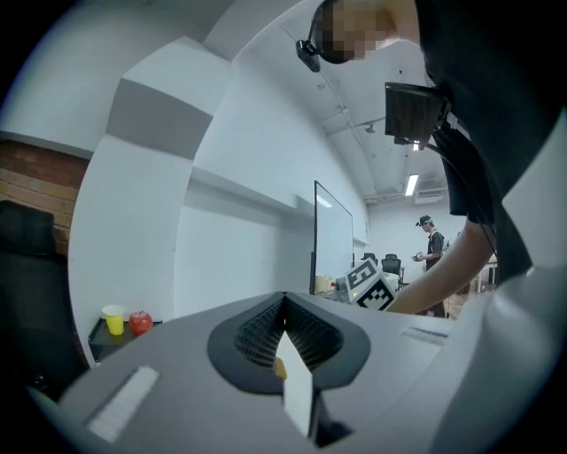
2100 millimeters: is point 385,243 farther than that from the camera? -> yes
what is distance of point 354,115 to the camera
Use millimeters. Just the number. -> 1632
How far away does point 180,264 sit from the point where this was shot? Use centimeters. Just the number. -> 54.5
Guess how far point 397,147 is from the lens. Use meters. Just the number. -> 2.090
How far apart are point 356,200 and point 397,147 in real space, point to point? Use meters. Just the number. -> 1.549
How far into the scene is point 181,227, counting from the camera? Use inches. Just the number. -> 22.2
